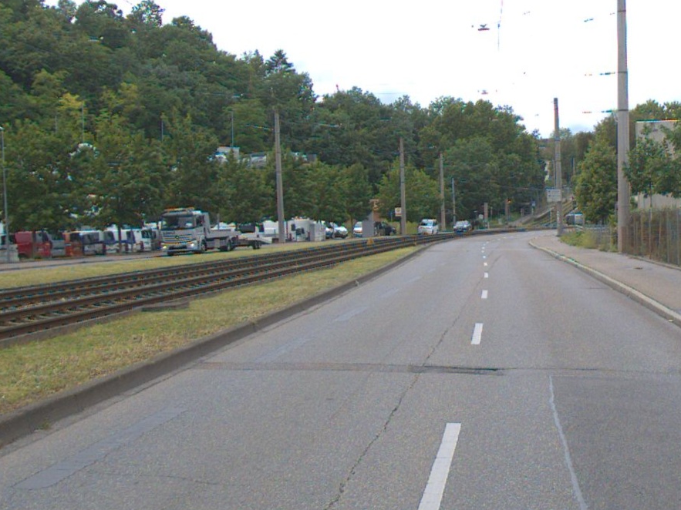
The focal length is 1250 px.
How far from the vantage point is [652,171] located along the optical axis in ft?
153

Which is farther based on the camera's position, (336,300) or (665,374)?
(336,300)

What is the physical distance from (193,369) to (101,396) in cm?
259

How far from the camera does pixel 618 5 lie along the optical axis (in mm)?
54932

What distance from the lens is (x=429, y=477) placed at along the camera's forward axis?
7.62 metres

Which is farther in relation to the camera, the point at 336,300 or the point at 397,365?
the point at 336,300

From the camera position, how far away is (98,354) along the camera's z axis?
1393cm

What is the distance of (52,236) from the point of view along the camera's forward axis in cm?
7299

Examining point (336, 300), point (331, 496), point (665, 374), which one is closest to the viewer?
point (331, 496)

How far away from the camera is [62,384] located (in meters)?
11.3

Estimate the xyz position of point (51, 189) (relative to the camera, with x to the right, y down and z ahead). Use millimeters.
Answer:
(-15802, -3513, 71360)

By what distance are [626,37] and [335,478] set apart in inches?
1977

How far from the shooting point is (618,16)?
54.8 meters

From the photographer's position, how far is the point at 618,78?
55.2 meters

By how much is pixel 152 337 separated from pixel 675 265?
2224cm

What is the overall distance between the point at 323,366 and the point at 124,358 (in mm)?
2048

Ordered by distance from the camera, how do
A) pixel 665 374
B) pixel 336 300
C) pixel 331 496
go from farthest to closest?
pixel 336 300
pixel 665 374
pixel 331 496

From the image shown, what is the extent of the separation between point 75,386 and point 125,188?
7063 centimetres

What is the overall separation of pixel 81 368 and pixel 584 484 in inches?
252

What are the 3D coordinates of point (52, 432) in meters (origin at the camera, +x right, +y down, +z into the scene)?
(-2.08, 1.24, 9.48)

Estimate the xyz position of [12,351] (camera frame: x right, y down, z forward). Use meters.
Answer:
(-3.87, 1.09, 15.51)

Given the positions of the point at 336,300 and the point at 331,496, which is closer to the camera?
the point at 331,496

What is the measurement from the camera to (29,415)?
929cm
